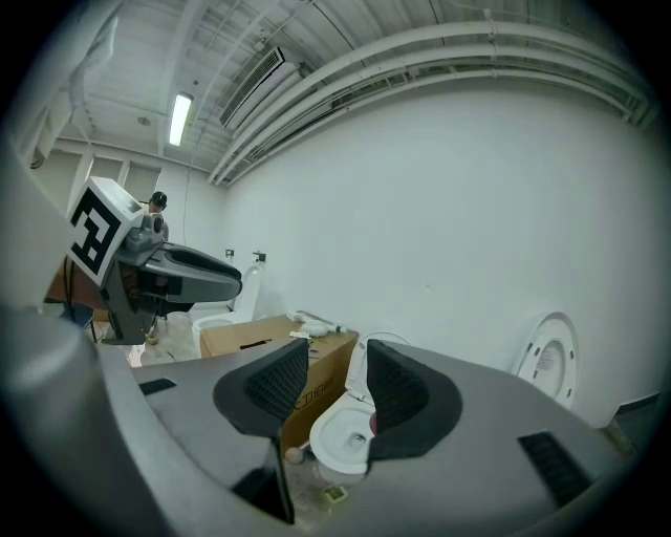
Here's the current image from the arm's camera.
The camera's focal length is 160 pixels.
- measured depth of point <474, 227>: 68.9 cm
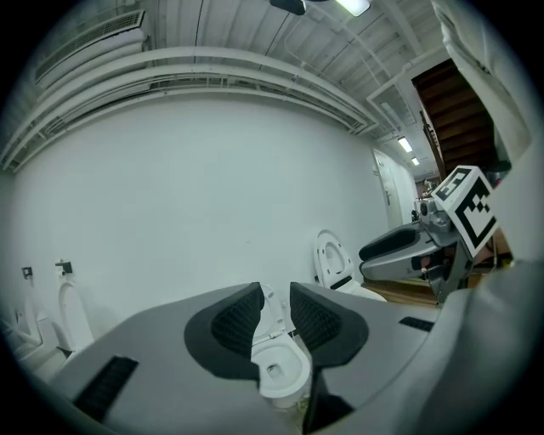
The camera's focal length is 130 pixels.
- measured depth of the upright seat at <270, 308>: 74.1 cm
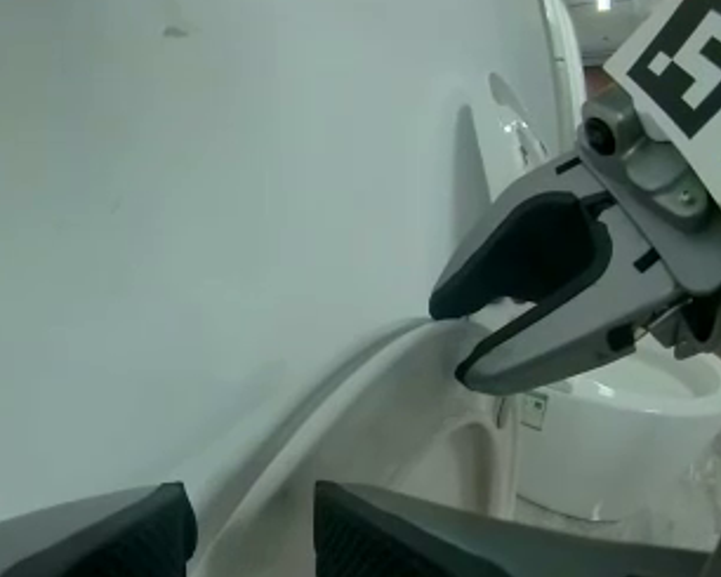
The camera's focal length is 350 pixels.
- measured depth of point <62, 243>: 20.5 cm
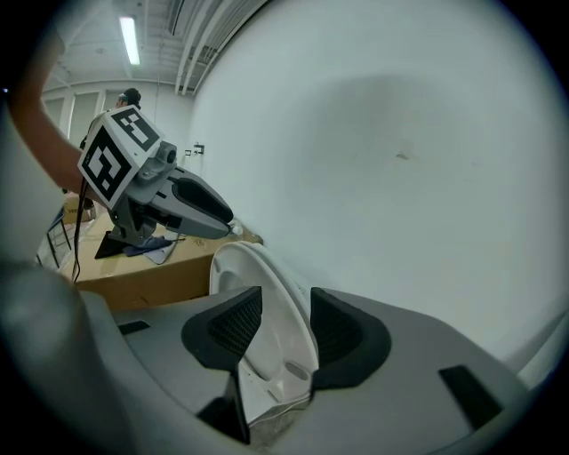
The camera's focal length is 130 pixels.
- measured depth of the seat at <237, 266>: 21.7 cm
